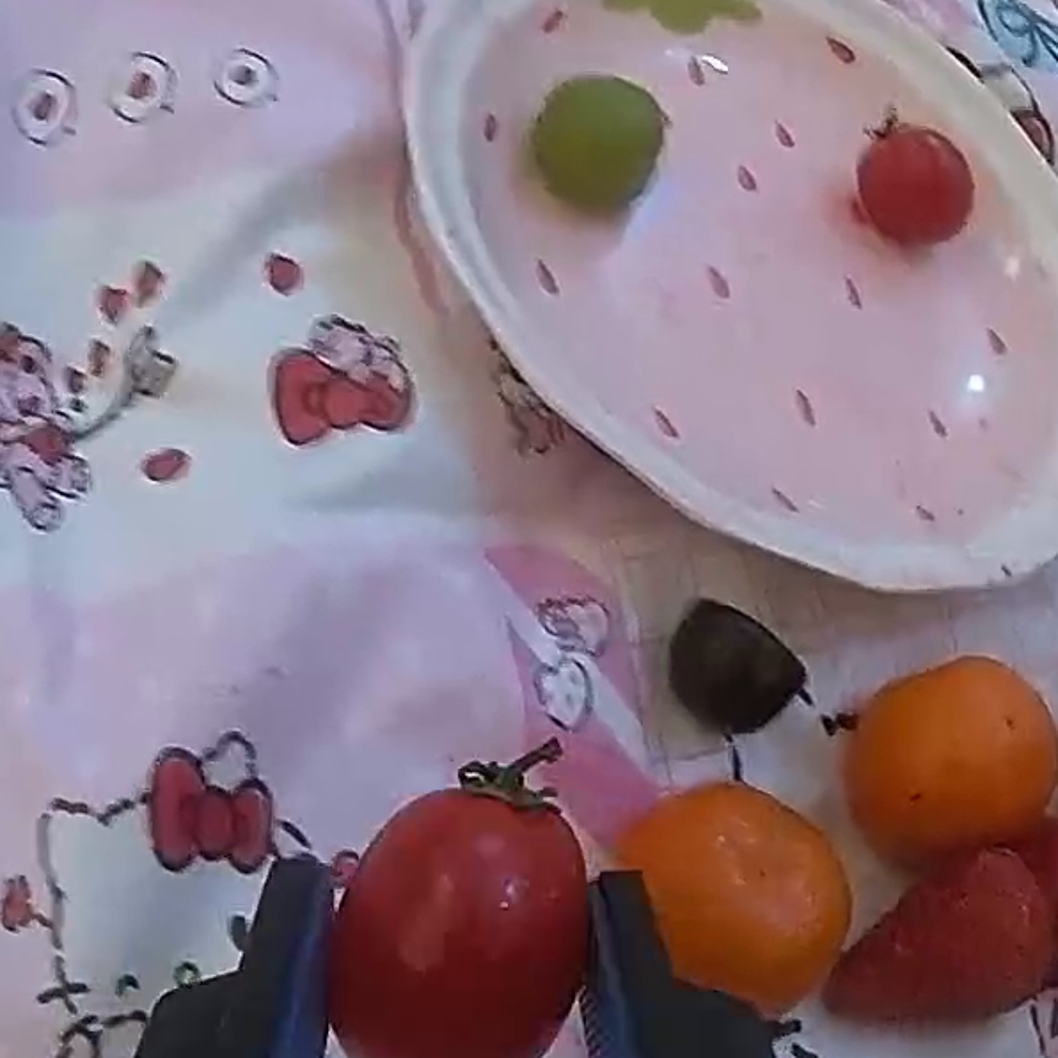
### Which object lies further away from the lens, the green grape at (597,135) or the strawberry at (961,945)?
the green grape

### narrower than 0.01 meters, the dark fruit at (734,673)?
no

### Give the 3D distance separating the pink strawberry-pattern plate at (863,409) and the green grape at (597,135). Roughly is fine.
around 0.09 meters

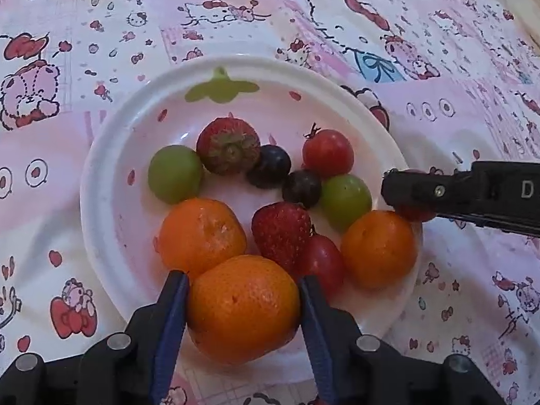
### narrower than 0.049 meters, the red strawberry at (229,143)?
yes

